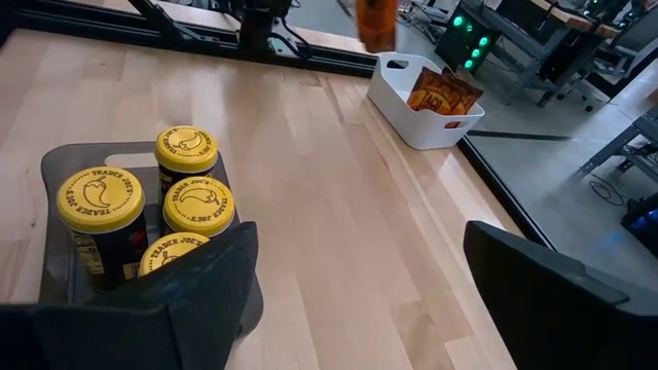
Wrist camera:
(1) I want to know the distance between the gripper fingertips and the yellow-lidded spice jar seen at [175, 245]. Measure in metres. Use a full sentence.
Solution: The yellow-lidded spice jar seen at [175, 245] sits 0.156 m from the gripper's fingertips.
(2) L/R offset to the yellow-lidded brown jar seen at [99, 194] from the tips in metres? Use a full sentence.
Solution: Relative to the jaws, the side-to-side position of the yellow-lidded brown jar seen at [99, 194] is 0.166 m to the left.
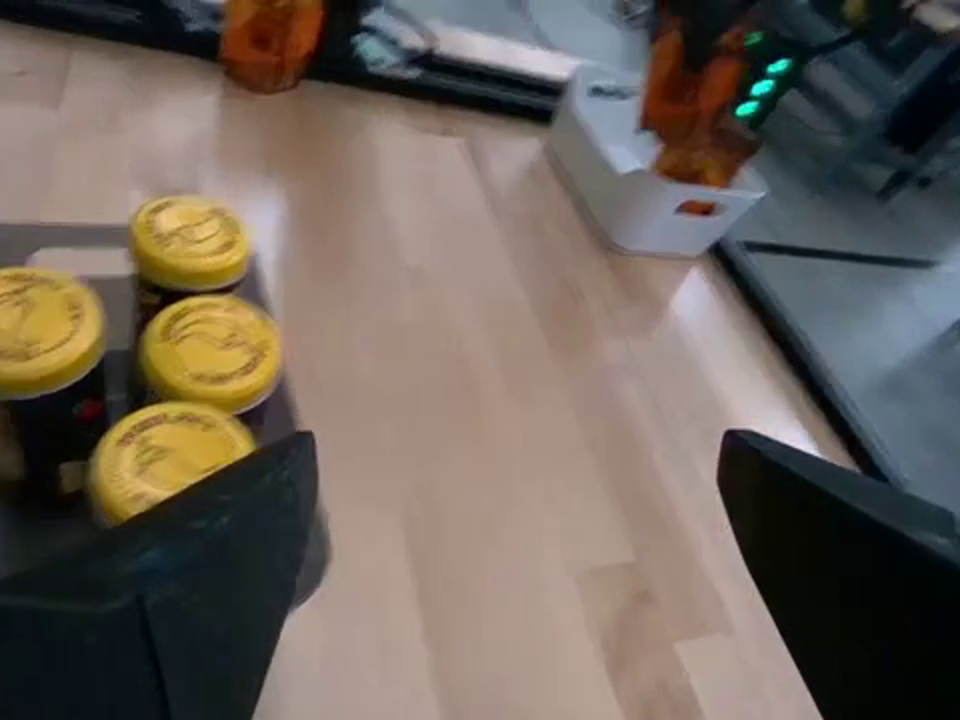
(3) I want to know the distance between the gripper fingertips and the yellow-lidded brown jar seen at [173, 441]. Measure in metres. Use a full sentence.
Solution: The yellow-lidded brown jar seen at [173, 441] sits 0.147 m from the gripper's fingertips.
(4) L/R offset to the yellow-lidded spice jar seen at [19, 321] from the tips in metres? Use a full sentence.
Solution: Relative to the jaws, the side-to-side position of the yellow-lidded spice jar seen at [19, 321] is 0.161 m to the left.
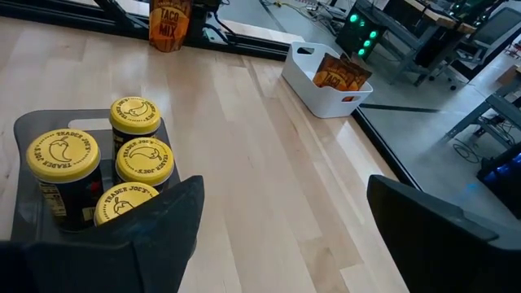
(5) I want to know the distance between the gripper fingertips and the yellow-lidded spice jar seen at [145, 162]. Measure in metres. Use a full sentence.
Solution: The yellow-lidded spice jar seen at [145, 162] sits 0.172 m from the gripper's fingertips.
(6) L/R offset to the yellow-lidded brown jar seen at [63, 157] from the tips in metres? Use a full sentence.
Solution: Relative to the jaws, the side-to-side position of the yellow-lidded brown jar seen at [63, 157] is 0.172 m to the left.
